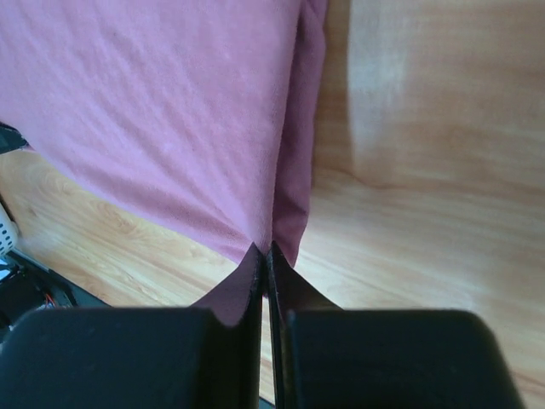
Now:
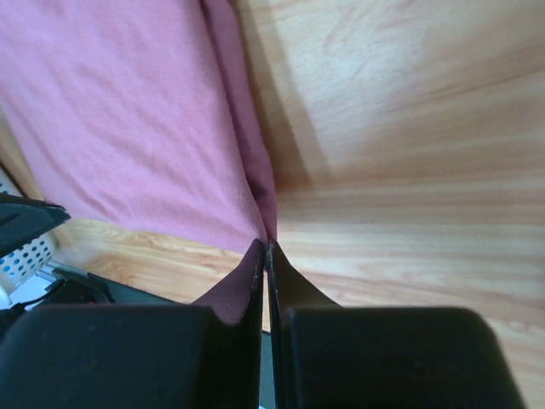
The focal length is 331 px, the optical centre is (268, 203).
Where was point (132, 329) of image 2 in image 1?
on the gripper
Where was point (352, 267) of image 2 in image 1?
hidden
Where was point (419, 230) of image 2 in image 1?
hidden
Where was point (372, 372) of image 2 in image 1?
on the gripper
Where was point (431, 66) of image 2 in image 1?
hidden
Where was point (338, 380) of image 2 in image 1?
on the gripper
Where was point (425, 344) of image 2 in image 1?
on the gripper
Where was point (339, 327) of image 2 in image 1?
on the gripper
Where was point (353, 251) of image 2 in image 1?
hidden
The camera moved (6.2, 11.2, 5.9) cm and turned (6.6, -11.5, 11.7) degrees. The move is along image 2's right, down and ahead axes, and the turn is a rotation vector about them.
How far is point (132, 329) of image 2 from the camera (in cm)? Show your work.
Match in image 1: it moves with the camera, so can't triangulate
Depth ≈ 3.3 cm
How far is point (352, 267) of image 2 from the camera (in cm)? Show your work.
Match in image 1: hidden, so can't triangulate
Depth ≈ 16.0 cm
